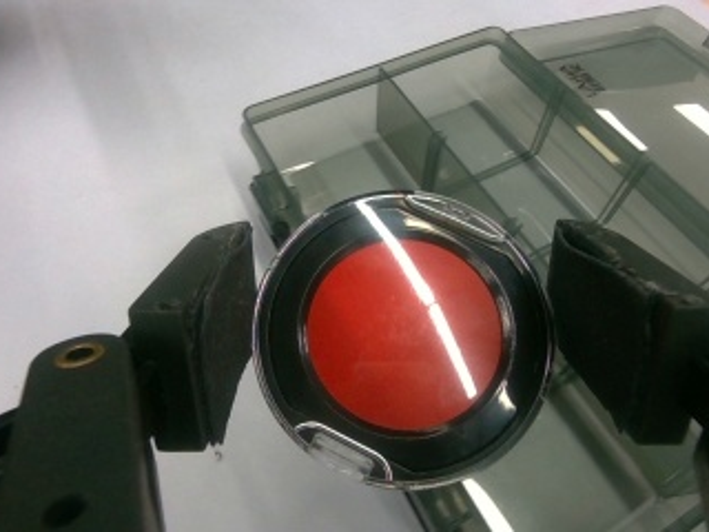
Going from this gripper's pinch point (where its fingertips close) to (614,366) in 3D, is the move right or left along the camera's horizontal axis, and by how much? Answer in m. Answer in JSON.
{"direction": "right", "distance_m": 0.031}

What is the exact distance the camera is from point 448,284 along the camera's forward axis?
0.297ft

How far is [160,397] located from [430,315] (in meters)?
0.047

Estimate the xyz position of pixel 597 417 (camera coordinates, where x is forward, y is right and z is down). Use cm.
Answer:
(16.9, 8.7, 5.4)

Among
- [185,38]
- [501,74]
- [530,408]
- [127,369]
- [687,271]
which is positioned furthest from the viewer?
[185,38]

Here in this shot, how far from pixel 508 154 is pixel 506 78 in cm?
4.6

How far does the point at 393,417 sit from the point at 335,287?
26 mm

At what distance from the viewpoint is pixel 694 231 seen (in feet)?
0.592

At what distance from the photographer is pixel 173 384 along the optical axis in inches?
2.64

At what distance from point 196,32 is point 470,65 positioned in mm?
173

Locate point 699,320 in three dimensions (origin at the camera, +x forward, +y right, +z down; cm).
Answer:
(6.5, 4.8, 0.8)

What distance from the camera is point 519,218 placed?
217 millimetres

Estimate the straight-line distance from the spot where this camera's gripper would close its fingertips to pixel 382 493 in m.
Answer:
0.084

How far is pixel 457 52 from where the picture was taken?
0.221 metres

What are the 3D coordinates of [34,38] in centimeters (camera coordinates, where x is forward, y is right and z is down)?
(29.6, -19.4, -13.8)

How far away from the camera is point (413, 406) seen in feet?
0.275

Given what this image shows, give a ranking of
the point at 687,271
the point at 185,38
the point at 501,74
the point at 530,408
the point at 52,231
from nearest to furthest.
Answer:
1. the point at 530,408
2. the point at 687,271
3. the point at 52,231
4. the point at 501,74
5. the point at 185,38

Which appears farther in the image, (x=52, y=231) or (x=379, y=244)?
(x=52, y=231)

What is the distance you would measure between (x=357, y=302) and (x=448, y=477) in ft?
0.112

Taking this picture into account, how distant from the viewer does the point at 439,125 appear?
0.250m

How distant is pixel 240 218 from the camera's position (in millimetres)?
220

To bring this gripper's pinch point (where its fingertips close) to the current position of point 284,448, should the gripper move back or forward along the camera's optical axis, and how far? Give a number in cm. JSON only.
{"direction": "forward", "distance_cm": 5.5}

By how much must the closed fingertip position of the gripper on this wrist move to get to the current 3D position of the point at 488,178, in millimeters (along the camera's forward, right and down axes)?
(118, 53, -49)

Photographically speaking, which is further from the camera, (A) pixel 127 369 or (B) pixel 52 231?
(B) pixel 52 231

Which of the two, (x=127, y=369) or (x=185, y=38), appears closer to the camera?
(x=127, y=369)

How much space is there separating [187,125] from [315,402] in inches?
8.27

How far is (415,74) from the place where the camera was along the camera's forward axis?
0.721 ft
